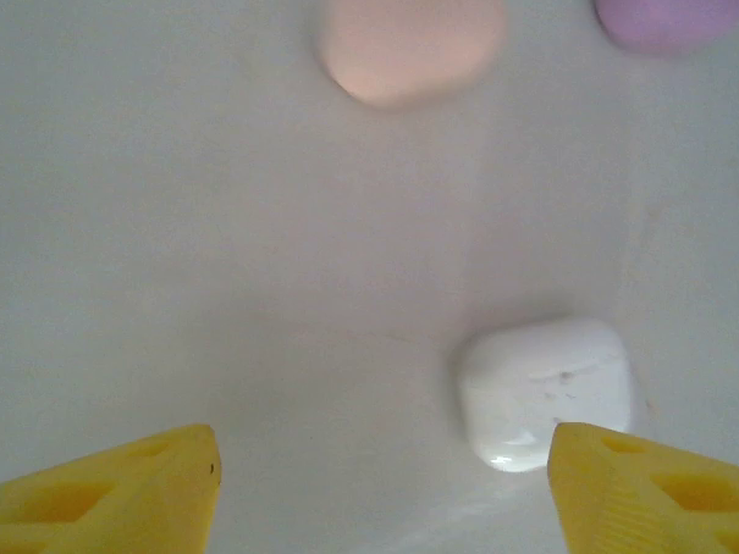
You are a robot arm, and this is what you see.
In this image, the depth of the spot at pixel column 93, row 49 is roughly 14.1 centimetres.
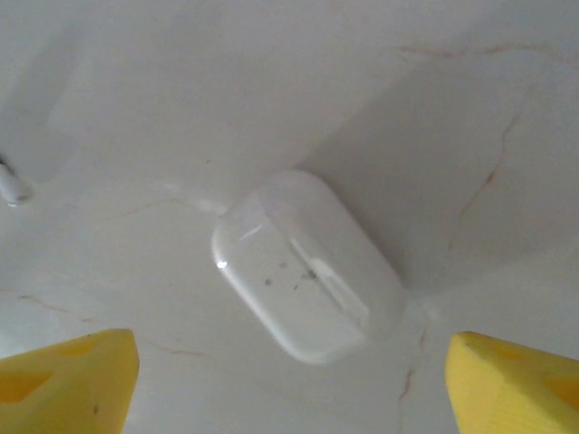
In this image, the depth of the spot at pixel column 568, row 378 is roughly 7.1 centimetres.
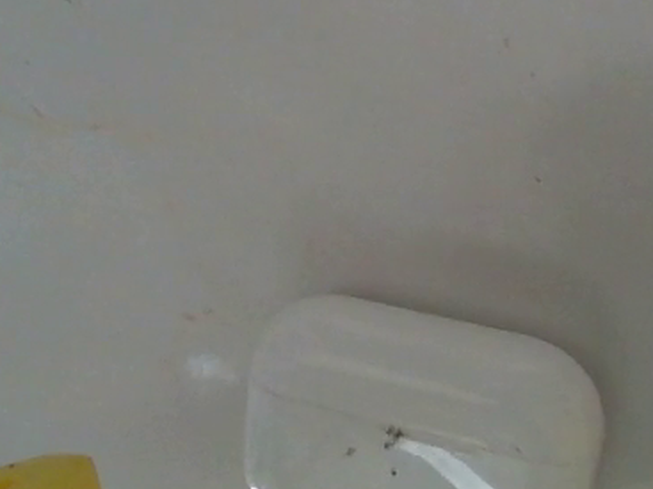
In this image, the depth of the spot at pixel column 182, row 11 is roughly 13.2 centimetres.
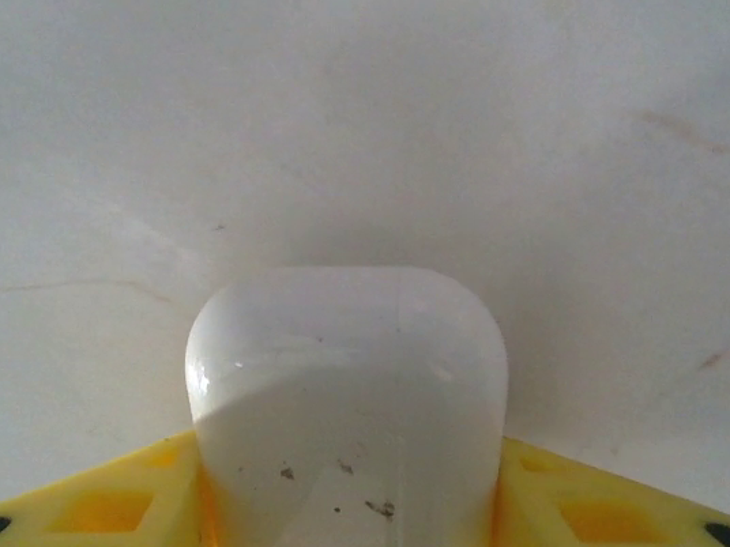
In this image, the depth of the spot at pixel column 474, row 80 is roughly 8.1 centimetres.
